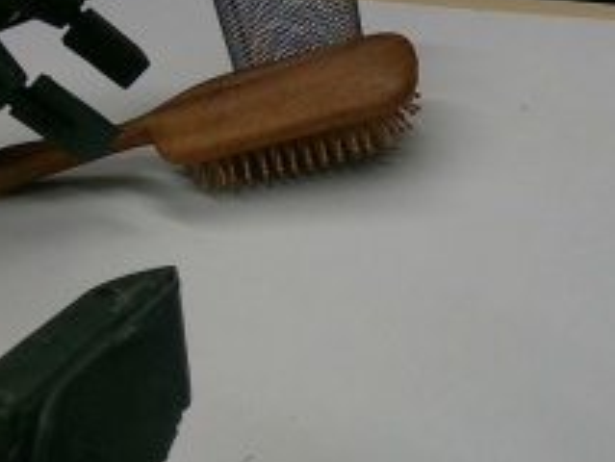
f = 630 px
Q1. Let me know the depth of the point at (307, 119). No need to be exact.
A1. About 11 in

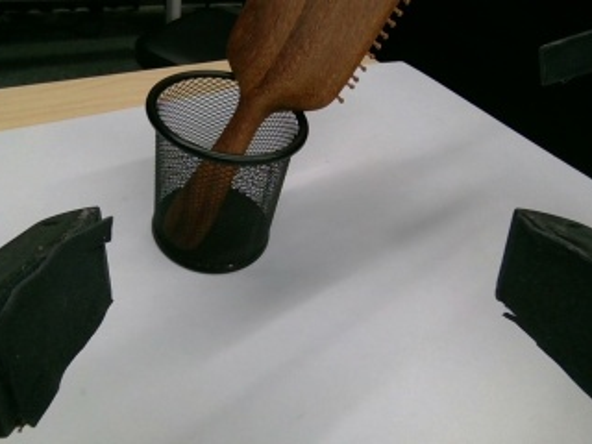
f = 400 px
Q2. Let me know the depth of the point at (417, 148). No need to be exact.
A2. About 17 in

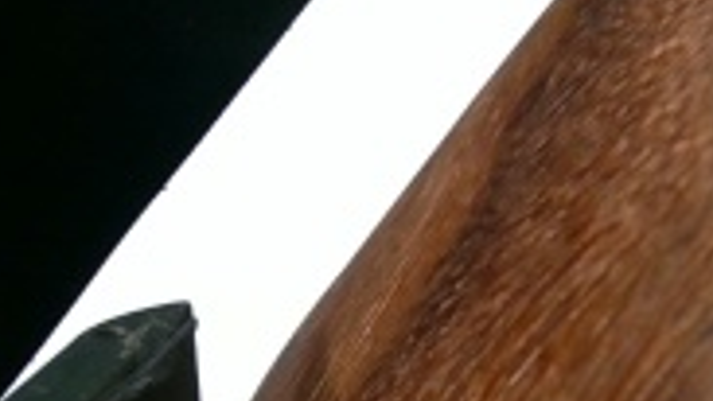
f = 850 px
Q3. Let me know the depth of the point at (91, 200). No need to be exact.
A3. About 52 in

